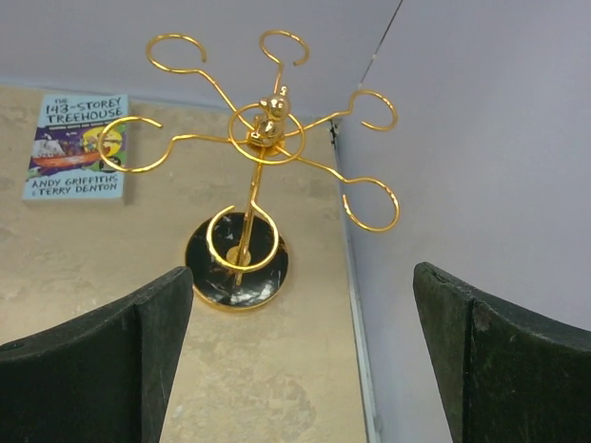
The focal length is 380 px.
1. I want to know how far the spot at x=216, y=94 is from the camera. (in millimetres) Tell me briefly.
Along the camera's viewing axis, the spot at x=216, y=94 is 698 millimetres out.
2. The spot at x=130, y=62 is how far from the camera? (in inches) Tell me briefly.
The distance from the camera to the spot at x=130, y=62 is 24.4 inches.
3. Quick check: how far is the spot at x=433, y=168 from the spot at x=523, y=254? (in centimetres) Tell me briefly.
As the crow flies, the spot at x=433, y=168 to the spot at x=523, y=254 is 17.1 centimetres.
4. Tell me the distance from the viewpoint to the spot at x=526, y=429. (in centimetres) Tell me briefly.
The spot at x=526, y=429 lies at roughly 7.4 centimetres from the camera.
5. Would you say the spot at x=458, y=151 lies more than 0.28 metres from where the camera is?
yep
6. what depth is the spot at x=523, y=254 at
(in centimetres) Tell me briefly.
The spot at x=523, y=254 is at a depth of 31.9 centimetres.
